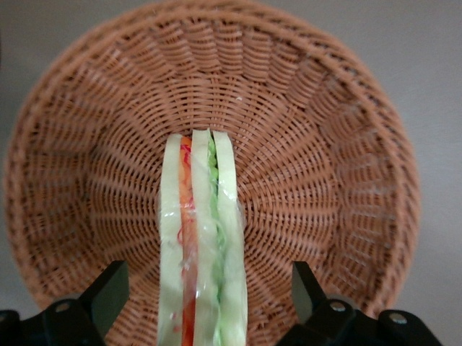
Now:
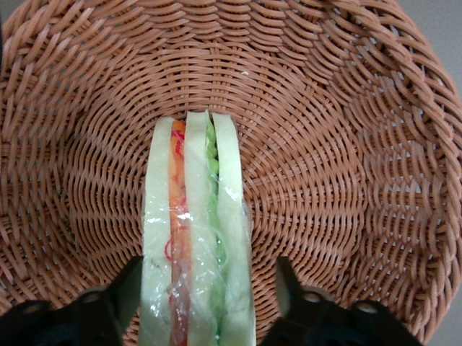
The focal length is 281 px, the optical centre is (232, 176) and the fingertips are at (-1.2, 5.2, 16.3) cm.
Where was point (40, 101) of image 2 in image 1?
[74, 120]
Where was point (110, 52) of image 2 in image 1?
[131, 82]
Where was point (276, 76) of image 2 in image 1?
[264, 101]
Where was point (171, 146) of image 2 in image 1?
[180, 157]
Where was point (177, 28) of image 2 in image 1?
[185, 63]
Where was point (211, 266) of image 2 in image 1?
[213, 248]
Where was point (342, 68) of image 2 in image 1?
[315, 96]
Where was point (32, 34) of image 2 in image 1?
[74, 70]
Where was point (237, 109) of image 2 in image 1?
[232, 128]
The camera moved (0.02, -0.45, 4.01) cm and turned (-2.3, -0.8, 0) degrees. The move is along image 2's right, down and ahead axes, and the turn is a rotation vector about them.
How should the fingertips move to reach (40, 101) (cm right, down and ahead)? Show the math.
Match in image 1: (74, 120)
Lens distortion: small
Corrected for the turn = (74, 120) rotated by (2.3, 0.8, 0) degrees = (78, 109)
Disparity in x = 78 - 40 = 38 px
Pixels from centre = 78 - 232 = -154 px
Depth = (focal length * move right - pixels from centre * move ahead) / disparity = (281 * 0.02 - (-154) * 4.01) / 38 = (5.62 - (-617.54)) / 38 = 623.16 / 38 = 16.4 cm
Right of the camera: about -11.3 cm
Down from the camera: about -4.5 cm
Offset = (right, down, depth) - fingertips = (-11.3, -4.5, 16.4) - (-1.2, 5.2, 16.3) = (-10.1, -9.7, 0.1) cm
Would closing now pinch that exact spot? no
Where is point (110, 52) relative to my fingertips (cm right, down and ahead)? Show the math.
Match in image 1: (131, 82)
Lens distortion: small
Corrected for the turn = (131, 82) rotated by (2.3, 0.8, 0) degrees = (134, 70)
Disparity in x = 134 - 110 = 24 px
Pixels from centre = 134 - 232 = -98 px
Depth = (focal length * move right - pixels from centre * move ahead) / disparity = (281 * 0.02 - (-98) * 4.01) / 24 = (5.62 - (-392.98)) / 24 = 398.6 / 24 = 16.6 cm
Right of the camera = (x - centre x) * depth / focal length = (110 - 232) * 16.6 / 281 = -7.2 cm
Down from the camera = (y - centre y) * depth / focal length = (52 - 176) * 16.6 / 281 = -7.3 cm
Offset = (right, down, depth) - fingertips = (-7.2, -7.3, 16.6) - (-1.2, 5.2, 16.3) = (-6.0, -12.5, 0.3) cm
Would closing now pinch that exact spot? no
